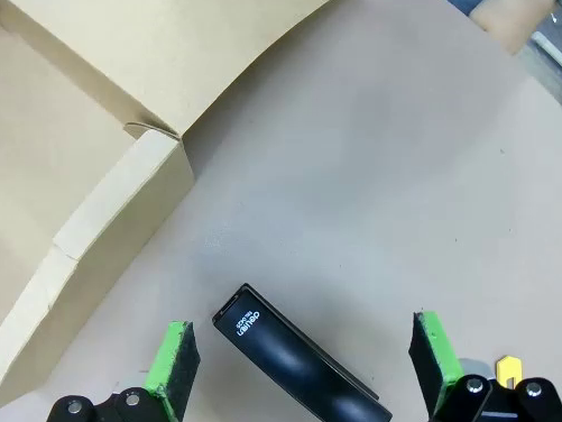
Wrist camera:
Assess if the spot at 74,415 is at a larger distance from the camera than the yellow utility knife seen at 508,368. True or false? False.
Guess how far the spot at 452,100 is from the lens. 289 millimeters.
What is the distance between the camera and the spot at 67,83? 256 millimeters.
